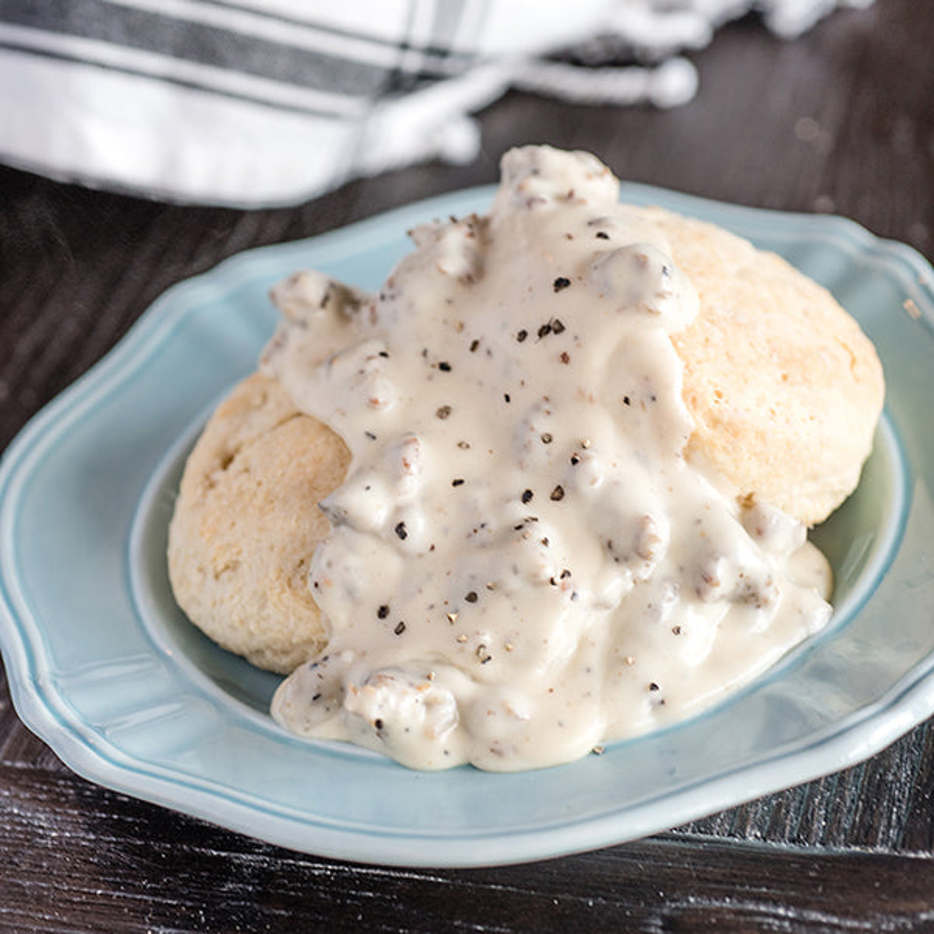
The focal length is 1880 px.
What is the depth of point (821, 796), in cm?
38.7
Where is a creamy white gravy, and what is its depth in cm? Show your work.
Pixel: (525, 492)
Edges: (506, 156), (562, 758)
Size in the image = sqrt((562 - 506)^2 + (758 - 156)^2) = 605 px
Physical size: about 12.5 cm
Distance from the camera = focal length * physical size / size in the image = 1880 * 12.5 / 605 = 38.8 cm
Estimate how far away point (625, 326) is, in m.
0.389
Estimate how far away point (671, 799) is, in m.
0.355
